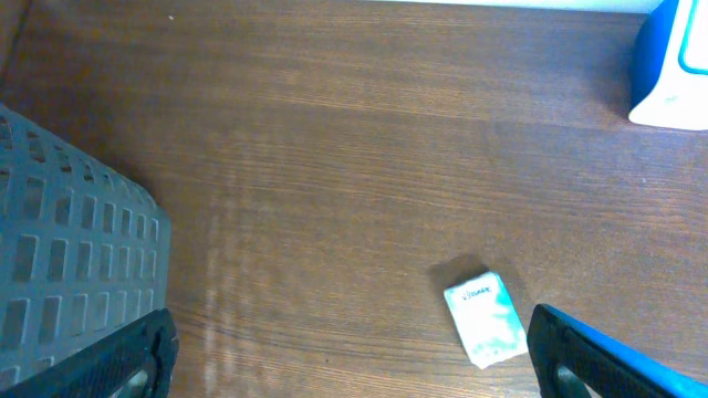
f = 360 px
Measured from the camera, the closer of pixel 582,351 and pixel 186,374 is pixel 582,351.
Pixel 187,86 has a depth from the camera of 0.445m.
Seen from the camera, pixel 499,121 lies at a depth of 0.403m.
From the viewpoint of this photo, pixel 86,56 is 0.467m away.
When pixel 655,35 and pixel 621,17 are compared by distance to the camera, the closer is pixel 655,35.
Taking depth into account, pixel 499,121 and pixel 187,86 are 0.377m apart.
